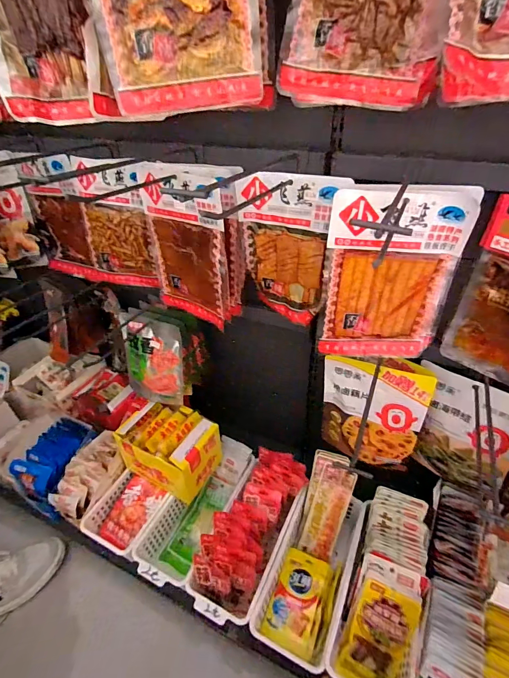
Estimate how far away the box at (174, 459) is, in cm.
76.3
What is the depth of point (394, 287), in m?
0.469
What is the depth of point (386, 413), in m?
0.619
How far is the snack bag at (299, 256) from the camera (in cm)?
55.0
